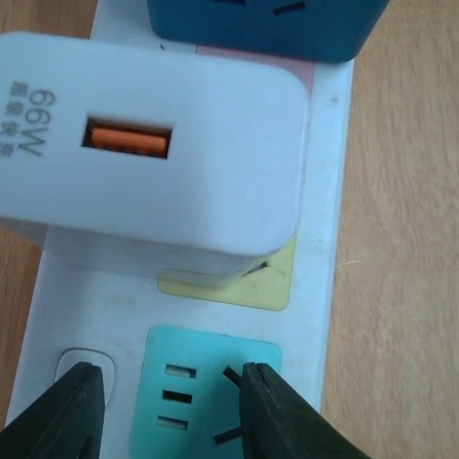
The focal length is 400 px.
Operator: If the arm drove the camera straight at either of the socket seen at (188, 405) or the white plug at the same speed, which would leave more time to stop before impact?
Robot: the socket
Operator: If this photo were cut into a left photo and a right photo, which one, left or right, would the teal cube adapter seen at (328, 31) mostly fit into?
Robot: right
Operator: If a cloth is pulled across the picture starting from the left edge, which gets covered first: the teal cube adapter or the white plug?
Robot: the white plug
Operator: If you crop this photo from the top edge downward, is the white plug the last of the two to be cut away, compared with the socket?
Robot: no
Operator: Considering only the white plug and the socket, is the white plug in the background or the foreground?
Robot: the foreground
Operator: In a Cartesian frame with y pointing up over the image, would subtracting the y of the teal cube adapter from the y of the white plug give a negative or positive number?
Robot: negative
